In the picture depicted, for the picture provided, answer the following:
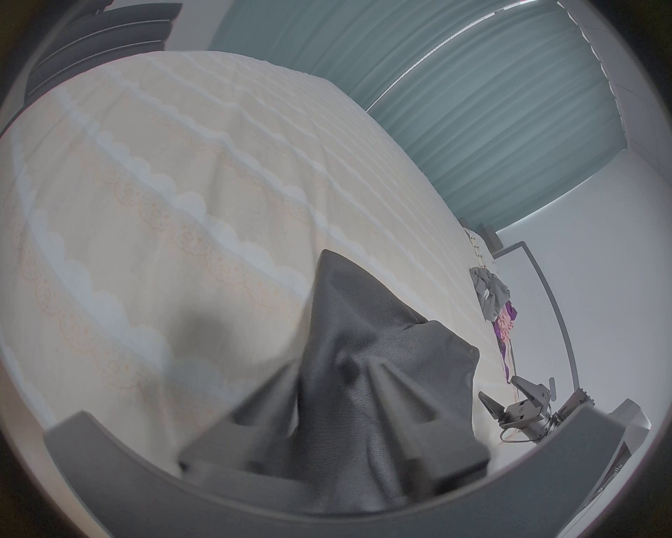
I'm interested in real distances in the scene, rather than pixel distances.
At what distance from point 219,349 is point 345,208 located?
0.606 feet

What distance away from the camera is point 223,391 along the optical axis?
0.233 ft

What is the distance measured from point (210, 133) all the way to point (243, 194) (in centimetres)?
8.0

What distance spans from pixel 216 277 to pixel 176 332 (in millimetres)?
37

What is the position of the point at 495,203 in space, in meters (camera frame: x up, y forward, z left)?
(0.627, 1.307, -1.532)

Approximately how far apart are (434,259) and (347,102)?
853 mm

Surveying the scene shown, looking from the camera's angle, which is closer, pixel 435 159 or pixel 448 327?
pixel 448 327

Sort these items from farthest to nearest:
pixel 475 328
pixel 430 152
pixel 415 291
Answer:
pixel 430 152 → pixel 475 328 → pixel 415 291

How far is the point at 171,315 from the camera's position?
69 millimetres

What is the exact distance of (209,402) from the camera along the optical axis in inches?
2.54

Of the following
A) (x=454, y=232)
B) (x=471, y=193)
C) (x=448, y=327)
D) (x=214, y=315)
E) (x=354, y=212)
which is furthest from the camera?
(x=471, y=193)

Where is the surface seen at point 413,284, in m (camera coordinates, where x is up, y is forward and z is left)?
(-0.021, 0.244, -0.112)

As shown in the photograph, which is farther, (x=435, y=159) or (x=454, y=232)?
(x=435, y=159)

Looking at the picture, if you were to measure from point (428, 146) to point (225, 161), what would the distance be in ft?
5.186

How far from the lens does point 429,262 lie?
1.085 ft

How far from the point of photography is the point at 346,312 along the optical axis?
128 millimetres

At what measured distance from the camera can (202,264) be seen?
0.089m

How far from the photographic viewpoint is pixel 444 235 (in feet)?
1.835

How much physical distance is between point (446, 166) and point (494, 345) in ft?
4.465

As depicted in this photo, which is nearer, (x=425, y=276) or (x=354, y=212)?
(x=354, y=212)

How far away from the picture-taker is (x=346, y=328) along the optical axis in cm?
12.0

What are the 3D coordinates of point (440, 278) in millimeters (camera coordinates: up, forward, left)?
(-19, 337, -216)

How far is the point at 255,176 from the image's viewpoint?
138mm
